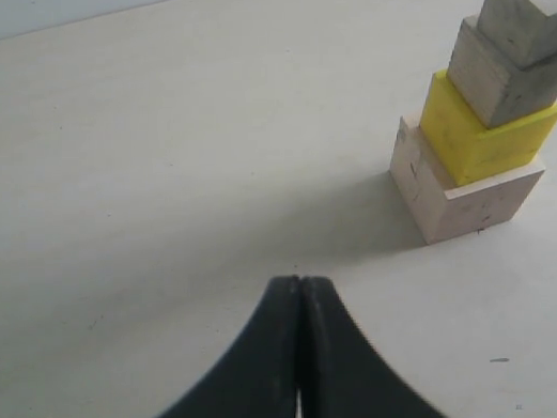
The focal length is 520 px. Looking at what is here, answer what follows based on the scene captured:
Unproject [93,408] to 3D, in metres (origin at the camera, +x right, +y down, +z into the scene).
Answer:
(-0.131, 0.141, 0.393)

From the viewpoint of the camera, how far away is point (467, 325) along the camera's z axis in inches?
15.82

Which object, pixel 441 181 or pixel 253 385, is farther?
pixel 441 181

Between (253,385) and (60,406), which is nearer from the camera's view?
(253,385)

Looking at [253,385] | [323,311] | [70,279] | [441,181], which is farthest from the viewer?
[70,279]

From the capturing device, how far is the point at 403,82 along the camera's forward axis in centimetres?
52.5

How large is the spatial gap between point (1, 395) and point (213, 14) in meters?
0.422

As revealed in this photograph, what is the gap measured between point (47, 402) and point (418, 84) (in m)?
0.423

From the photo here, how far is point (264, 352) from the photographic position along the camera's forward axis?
0.085 m

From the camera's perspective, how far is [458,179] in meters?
0.364

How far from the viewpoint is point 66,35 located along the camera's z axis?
23.13 inches

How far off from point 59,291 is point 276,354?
396 millimetres

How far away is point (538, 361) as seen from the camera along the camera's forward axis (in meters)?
0.386

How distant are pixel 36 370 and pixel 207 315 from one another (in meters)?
0.129

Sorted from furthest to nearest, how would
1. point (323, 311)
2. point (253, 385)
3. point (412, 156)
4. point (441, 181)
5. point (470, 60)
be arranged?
1. point (412, 156)
2. point (441, 181)
3. point (470, 60)
4. point (323, 311)
5. point (253, 385)

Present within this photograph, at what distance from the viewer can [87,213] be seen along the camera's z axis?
1.551 feet

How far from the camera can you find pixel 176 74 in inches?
21.62

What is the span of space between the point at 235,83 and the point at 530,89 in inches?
12.29

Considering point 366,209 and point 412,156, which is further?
point 366,209

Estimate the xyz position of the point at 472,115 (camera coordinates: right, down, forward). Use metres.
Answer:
(0.123, -0.059, 0.328)

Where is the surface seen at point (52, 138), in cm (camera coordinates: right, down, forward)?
(-21.7, -6.9, 51.7)

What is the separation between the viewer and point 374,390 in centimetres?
7.5

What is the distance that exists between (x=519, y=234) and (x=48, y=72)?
1.603 ft
